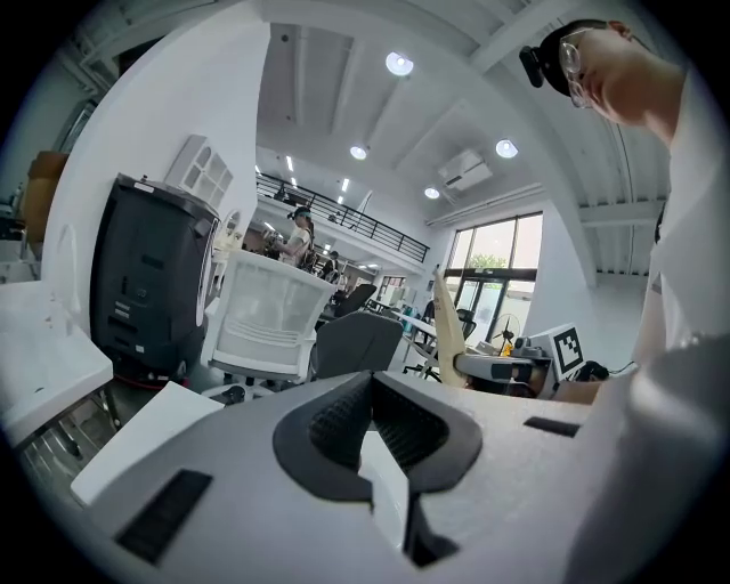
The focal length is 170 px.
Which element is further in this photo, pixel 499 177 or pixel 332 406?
pixel 499 177

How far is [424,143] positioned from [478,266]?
378.4 cm

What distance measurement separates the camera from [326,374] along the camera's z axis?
30.30 inches

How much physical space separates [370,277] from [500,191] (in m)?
5.170

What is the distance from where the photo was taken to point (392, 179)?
5252 mm

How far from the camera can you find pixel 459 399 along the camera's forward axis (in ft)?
0.199

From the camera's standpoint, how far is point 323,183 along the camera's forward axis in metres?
5.261

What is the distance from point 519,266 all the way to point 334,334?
474.0 centimetres

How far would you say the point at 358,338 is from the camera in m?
0.753

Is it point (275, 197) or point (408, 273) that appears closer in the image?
point (275, 197)

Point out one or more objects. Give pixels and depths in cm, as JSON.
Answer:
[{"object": "packet", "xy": [449, 331], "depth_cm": 21.6}]

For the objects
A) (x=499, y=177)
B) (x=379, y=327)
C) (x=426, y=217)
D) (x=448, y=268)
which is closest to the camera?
(x=379, y=327)

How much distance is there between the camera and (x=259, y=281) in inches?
23.26

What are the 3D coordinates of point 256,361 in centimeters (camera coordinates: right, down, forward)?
(-47.6, 30.8, 63.1)

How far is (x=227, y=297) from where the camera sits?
58.0cm

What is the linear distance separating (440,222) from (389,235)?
6.766ft

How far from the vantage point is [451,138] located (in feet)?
10.378

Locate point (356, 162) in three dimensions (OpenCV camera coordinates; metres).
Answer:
(-0.348, -4.026, 4.743)
